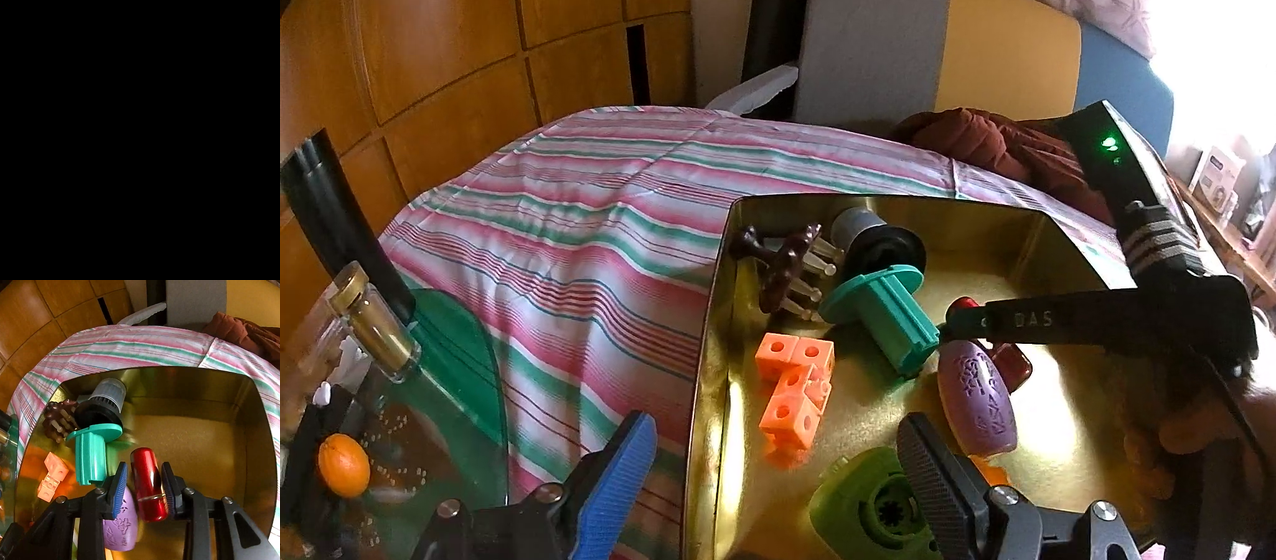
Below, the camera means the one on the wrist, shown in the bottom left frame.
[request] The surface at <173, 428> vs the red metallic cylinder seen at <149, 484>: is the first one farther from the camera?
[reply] yes
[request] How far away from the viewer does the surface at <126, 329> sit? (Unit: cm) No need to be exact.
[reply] ~36 cm
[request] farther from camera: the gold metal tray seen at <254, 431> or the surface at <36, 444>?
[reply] the surface at <36, 444>
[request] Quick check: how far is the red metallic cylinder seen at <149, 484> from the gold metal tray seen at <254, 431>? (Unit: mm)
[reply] ~114 mm
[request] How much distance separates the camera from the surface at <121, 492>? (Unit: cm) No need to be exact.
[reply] ~8 cm
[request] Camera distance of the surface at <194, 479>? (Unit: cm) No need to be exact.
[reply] ~12 cm
